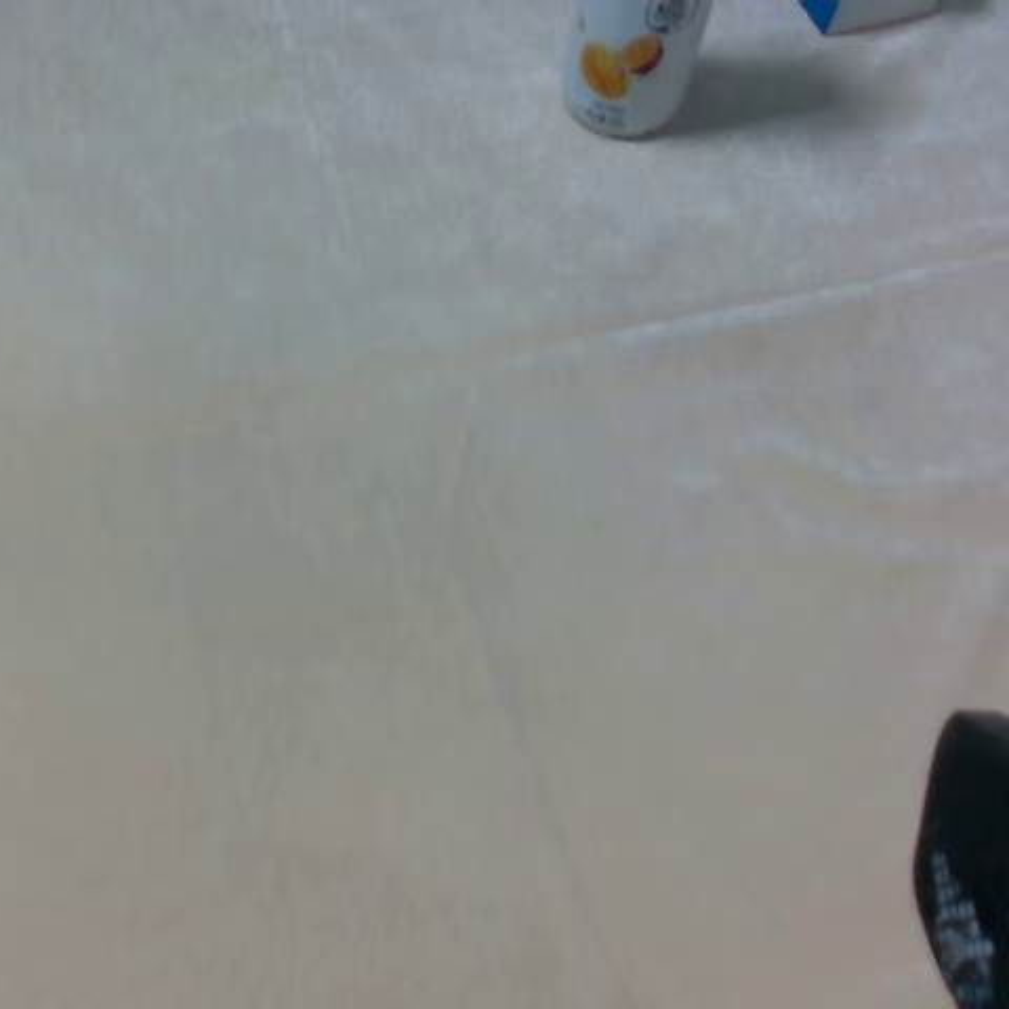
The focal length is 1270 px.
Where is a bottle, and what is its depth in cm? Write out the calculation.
Location: (633, 47)
Endpoints: (566, 68), (692, 68)
Apparent size = 692 - 566 = 126 px
Actual size ~ 5.0 cm
Distance = focal length * actual size / apparent size = 1270 * 5.0 / 126 = 50.4 cm
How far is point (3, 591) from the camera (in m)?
0.395
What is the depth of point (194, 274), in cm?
47.0
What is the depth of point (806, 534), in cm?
42.0
